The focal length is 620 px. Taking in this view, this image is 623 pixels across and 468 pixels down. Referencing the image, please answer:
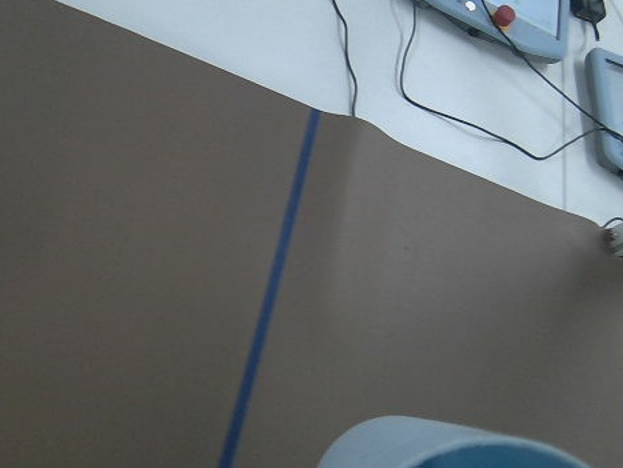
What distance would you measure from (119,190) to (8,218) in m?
0.087

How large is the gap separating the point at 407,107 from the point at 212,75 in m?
0.325

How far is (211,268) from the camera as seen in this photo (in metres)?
0.503

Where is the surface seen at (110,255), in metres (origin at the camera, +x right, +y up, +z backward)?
(-0.156, -0.017, -0.473)

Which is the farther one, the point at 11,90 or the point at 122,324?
the point at 11,90

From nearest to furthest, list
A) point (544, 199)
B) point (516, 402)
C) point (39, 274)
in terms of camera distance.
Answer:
point (39, 274) → point (516, 402) → point (544, 199)

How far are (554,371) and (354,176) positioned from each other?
268 mm

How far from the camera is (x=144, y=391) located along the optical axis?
0.445 metres

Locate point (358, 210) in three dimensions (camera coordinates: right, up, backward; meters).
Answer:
(0.044, 0.023, -0.588)

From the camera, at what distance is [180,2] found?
738 mm

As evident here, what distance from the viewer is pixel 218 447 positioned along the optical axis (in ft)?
1.478

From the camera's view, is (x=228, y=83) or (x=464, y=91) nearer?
(x=228, y=83)

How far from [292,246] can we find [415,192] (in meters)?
0.153

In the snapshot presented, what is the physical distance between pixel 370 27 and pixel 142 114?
0.429 m

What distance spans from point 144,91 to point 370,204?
0.232 m

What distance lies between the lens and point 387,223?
0.596 m

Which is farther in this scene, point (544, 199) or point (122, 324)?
point (544, 199)

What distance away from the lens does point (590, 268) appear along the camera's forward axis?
0.681 metres

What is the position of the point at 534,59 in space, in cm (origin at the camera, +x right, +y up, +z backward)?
(33.1, 26.0, -94.8)

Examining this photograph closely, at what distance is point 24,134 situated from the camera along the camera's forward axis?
1.583 feet

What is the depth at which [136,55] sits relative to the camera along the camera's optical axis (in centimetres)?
55.5

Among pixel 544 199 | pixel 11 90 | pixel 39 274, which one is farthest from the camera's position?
pixel 544 199

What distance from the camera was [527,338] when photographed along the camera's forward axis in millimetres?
610
